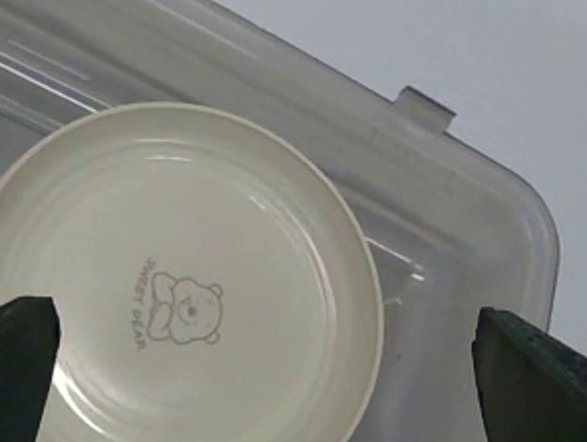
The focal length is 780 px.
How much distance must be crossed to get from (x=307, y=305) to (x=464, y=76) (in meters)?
0.268

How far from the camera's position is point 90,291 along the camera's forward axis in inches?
14.03

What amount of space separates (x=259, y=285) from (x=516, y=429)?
26.7cm

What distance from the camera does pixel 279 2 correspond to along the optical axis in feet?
1.740

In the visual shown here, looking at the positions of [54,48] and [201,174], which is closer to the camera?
[201,174]

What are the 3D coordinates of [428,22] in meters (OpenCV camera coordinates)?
(0.100, -0.146, 0.580)

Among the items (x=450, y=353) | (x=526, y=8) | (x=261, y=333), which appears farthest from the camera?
(x=526, y=8)

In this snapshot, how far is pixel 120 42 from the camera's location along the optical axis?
45.0 centimetres

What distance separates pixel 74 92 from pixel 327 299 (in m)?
0.189

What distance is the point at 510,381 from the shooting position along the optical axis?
0.402ft

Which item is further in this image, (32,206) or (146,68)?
(146,68)

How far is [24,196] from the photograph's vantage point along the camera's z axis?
345 millimetres

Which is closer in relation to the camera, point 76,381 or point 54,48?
point 76,381

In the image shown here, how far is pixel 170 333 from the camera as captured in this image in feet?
1.192

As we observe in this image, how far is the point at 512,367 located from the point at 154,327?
0.260m

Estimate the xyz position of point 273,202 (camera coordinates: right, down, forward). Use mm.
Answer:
(-10, -9, 395)

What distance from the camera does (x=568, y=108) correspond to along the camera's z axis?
61.0cm

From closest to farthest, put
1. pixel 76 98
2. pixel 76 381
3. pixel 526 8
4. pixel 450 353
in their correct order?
pixel 76 381, pixel 76 98, pixel 450 353, pixel 526 8

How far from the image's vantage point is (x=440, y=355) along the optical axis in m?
0.486

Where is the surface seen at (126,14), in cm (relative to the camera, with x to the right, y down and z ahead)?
(-8.8, -10.8, 41.0)

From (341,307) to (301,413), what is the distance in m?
0.056

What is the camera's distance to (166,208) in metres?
0.377

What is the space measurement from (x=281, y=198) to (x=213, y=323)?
2.85 inches
